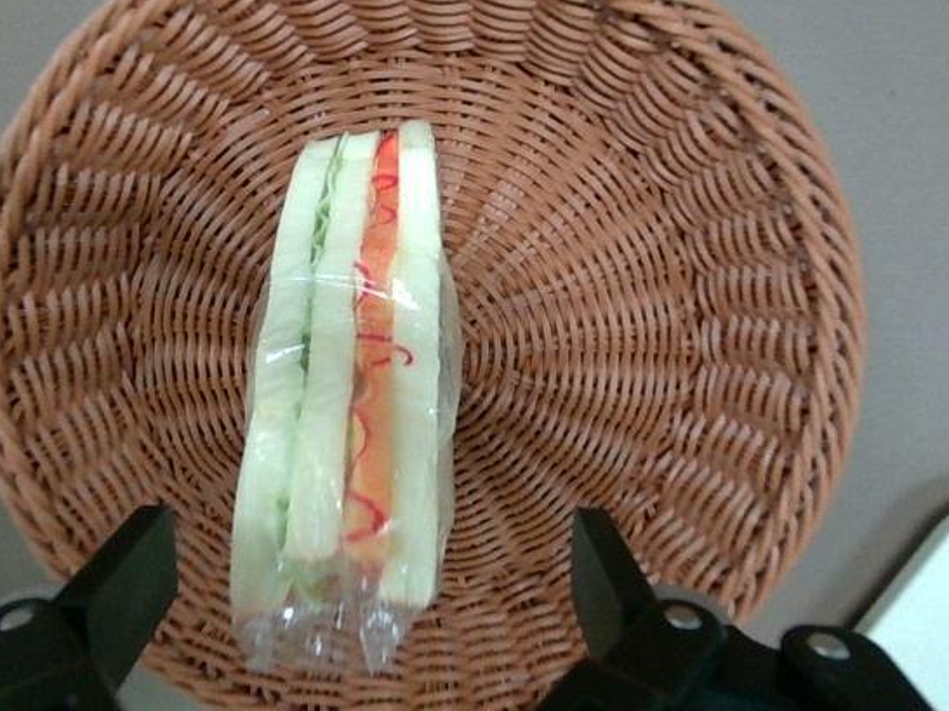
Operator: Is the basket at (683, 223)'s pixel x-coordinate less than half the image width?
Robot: no
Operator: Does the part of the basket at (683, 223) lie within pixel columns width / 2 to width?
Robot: yes
